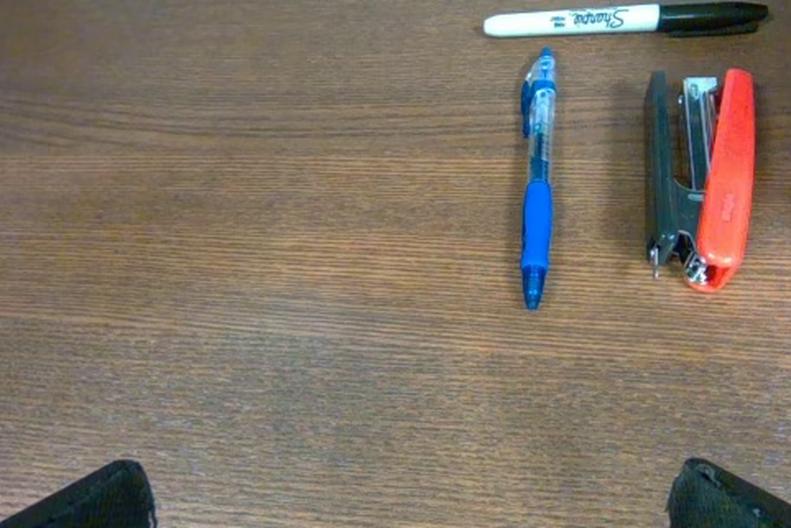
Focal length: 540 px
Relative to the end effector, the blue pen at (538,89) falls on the right.
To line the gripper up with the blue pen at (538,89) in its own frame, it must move 50 millimeters up.
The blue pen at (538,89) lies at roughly 251 millimeters from the camera.
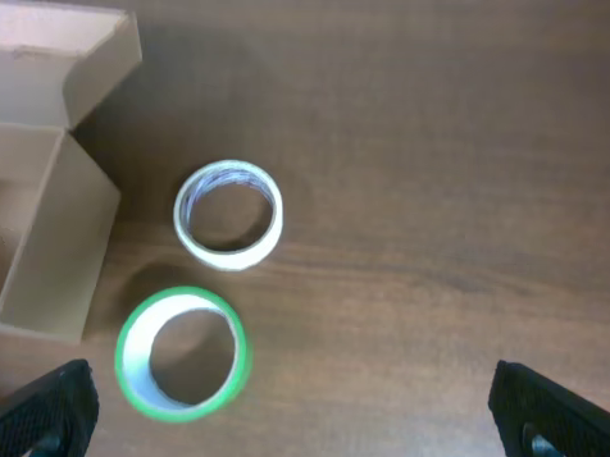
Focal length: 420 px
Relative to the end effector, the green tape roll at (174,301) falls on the left.
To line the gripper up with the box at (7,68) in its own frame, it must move 50 millimeters up.
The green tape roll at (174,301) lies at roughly 308 millimeters from the camera.
